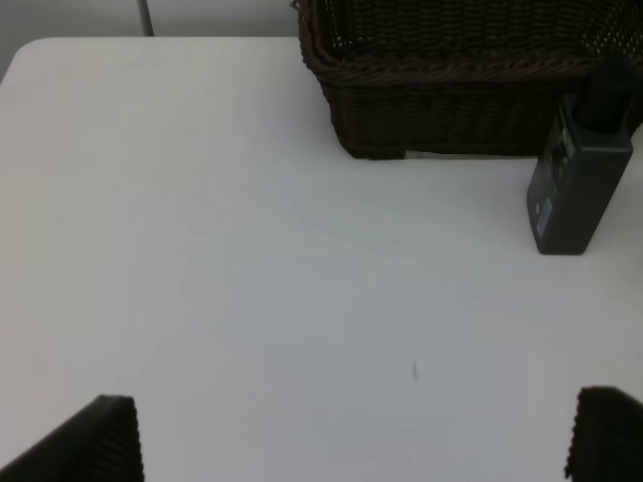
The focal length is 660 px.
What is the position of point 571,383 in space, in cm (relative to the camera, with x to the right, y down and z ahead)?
(15.4, 8.8, 40.8)

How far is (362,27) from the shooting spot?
0.619 metres

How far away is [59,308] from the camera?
442mm

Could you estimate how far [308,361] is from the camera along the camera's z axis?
1.368ft

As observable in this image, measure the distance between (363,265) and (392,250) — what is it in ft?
0.081

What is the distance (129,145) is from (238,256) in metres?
0.151

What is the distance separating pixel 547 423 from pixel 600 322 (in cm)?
8.8

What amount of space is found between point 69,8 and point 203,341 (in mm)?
416

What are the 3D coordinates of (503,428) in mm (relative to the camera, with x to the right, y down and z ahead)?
(107, 111, 388)

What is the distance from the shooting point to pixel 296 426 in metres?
0.388

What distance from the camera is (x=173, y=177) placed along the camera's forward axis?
0.524 meters

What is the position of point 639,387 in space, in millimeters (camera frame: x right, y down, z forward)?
(196, 90, 406)

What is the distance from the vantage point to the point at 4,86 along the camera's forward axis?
595mm

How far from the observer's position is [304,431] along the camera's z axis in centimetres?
38.7

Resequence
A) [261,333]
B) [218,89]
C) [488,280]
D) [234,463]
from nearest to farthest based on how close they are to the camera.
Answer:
[234,463], [261,333], [488,280], [218,89]

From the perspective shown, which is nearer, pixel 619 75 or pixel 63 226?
pixel 619 75

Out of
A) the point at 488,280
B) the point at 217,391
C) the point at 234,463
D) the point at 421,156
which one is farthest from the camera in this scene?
the point at 421,156

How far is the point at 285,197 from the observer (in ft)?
1.678

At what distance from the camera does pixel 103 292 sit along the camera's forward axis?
45.1 centimetres

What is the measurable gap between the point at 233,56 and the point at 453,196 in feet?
0.847

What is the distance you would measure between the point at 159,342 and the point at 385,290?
15.3cm

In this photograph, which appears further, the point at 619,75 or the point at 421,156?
the point at 421,156

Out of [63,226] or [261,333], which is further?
[63,226]
